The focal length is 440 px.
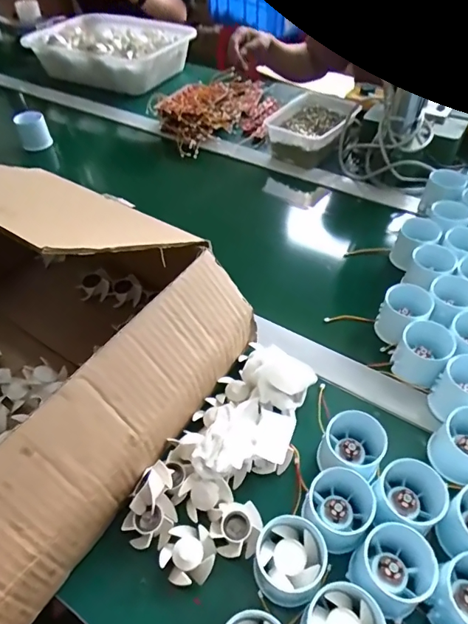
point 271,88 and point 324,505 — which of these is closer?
point 324,505

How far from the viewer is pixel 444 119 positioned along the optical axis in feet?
2.514

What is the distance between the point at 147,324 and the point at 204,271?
0.272 ft

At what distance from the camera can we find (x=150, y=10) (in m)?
1.414

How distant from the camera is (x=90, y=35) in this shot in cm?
106.0

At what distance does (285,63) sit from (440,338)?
0.978 m

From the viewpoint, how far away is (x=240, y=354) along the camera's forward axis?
1.585ft

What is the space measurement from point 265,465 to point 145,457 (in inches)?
4.30

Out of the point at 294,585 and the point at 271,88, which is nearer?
the point at 294,585

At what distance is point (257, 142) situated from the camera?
84.8cm

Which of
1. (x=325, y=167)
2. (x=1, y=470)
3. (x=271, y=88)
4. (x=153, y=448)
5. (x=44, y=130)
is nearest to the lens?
(x=1, y=470)

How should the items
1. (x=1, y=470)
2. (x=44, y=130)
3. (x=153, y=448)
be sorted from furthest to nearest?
1. (x=44, y=130)
2. (x=153, y=448)
3. (x=1, y=470)

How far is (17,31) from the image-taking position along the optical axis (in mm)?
1215

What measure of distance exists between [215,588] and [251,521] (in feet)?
0.187

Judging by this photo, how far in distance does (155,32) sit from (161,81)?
12.9cm

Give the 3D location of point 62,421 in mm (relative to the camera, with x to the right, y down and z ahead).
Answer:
(-131, 84, 335)

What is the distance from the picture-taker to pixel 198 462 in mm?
378

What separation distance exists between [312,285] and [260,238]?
417 millimetres

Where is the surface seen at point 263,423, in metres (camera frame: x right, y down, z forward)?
(0.028, 0.106, 0.420)

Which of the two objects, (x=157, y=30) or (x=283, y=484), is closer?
(x=283, y=484)

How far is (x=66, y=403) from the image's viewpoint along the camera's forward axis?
0.336 m

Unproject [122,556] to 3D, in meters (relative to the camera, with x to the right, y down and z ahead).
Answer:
(-0.093, 0.204, 0.367)

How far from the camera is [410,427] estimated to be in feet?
1.429
